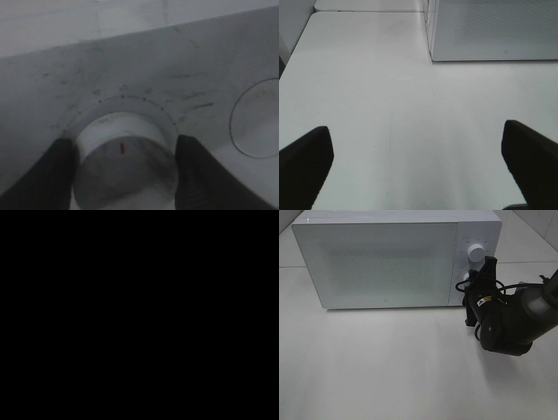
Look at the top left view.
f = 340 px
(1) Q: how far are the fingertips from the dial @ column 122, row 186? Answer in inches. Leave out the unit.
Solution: 0.4
